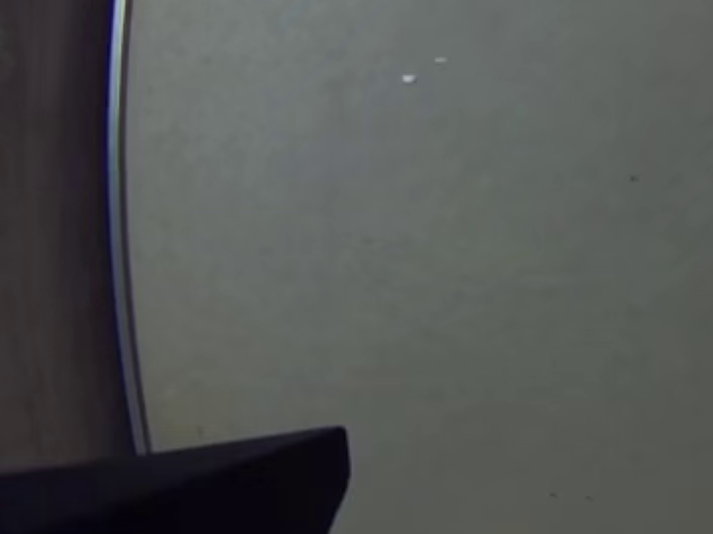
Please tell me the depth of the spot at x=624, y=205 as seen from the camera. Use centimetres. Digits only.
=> 47.5
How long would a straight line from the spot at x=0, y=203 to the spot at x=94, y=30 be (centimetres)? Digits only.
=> 19.1
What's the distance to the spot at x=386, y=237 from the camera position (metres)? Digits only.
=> 0.537
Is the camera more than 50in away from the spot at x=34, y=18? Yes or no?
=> No
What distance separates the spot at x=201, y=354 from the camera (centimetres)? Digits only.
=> 60.5
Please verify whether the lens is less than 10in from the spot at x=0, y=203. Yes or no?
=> No
